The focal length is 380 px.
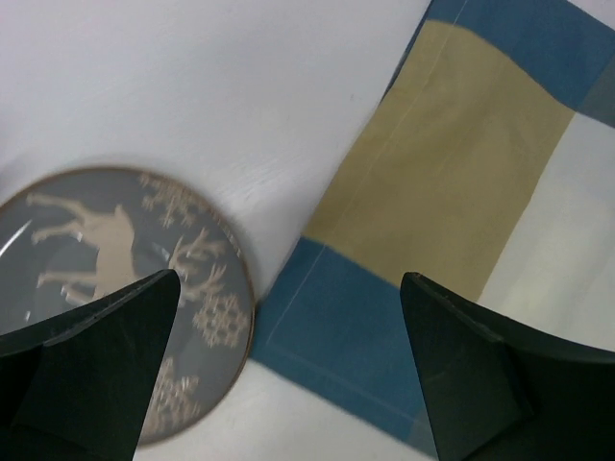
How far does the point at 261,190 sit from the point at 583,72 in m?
0.272

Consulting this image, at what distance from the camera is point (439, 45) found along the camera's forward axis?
29.0 centimetres

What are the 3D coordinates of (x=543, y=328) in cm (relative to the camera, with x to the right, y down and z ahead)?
(20.2, 7.8, 31.4)

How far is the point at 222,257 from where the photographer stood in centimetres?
29.4

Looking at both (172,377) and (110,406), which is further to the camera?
(172,377)

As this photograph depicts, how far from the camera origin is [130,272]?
0.961 feet

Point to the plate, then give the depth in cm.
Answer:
(87, 279), 29.2 cm

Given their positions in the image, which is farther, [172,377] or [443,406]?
[172,377]

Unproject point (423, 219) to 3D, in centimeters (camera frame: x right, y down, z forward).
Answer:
(9.6, -1.4, 30.0)

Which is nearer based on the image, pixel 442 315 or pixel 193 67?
pixel 442 315

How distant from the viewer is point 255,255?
0.298 meters

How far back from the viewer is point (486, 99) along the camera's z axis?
293mm

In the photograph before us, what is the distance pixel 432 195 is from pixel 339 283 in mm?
103

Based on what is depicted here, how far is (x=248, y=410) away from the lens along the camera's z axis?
305 millimetres

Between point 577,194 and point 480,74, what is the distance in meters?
0.128

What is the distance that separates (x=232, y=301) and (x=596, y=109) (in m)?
0.325

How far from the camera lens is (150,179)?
282 millimetres

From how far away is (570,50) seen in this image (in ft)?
0.965
